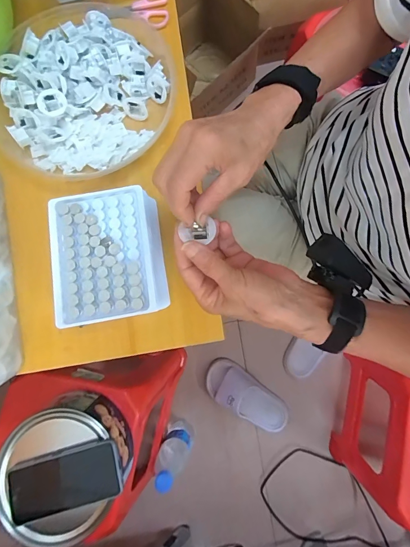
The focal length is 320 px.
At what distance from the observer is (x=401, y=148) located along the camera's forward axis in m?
0.23

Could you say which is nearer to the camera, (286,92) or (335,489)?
(286,92)

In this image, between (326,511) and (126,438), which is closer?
(126,438)

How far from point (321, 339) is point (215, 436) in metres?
0.72

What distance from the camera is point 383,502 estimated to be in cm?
62.7

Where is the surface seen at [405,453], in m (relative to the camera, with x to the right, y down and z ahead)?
(0.345, 0.296, 0.588)

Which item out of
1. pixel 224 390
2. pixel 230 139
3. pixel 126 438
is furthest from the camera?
pixel 224 390

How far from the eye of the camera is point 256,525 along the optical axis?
2.991 ft

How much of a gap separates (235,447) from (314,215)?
0.72m

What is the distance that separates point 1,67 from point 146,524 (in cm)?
98.2

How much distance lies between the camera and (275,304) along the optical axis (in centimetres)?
26.9

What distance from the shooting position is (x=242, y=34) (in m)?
0.78

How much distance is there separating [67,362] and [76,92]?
0.33 meters

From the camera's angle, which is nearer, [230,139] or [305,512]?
[230,139]

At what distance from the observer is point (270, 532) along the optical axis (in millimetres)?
900

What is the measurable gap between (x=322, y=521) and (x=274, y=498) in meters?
0.12

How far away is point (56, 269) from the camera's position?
351 mm

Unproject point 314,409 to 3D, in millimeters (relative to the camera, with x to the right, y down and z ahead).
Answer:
(284, 328, 872)

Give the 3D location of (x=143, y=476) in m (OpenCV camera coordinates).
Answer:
(-0.118, 0.401, 0.779)

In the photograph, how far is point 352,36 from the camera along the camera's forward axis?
0.26 m

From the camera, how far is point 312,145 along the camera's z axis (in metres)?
0.41

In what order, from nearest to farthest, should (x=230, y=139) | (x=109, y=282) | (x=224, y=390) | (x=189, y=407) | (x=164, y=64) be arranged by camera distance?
(x=230, y=139), (x=109, y=282), (x=164, y=64), (x=224, y=390), (x=189, y=407)

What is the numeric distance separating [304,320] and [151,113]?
12.55 inches
